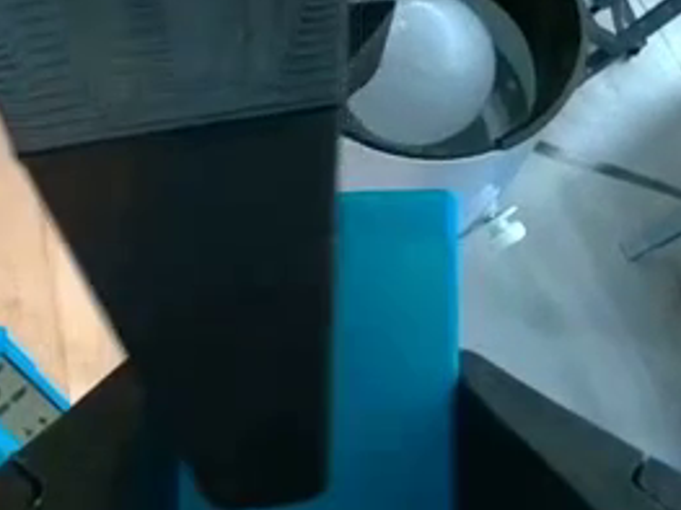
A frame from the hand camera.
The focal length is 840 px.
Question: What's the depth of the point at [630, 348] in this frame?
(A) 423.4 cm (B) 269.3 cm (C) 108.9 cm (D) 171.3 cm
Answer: B

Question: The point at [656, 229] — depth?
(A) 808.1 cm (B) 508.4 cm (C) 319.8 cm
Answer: C

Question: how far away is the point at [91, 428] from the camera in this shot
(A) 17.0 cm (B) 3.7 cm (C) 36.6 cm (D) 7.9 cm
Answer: D

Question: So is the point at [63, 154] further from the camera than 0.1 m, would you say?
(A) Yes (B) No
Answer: B

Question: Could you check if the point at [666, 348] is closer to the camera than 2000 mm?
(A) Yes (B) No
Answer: B

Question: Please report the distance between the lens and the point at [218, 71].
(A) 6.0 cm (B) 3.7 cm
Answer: A

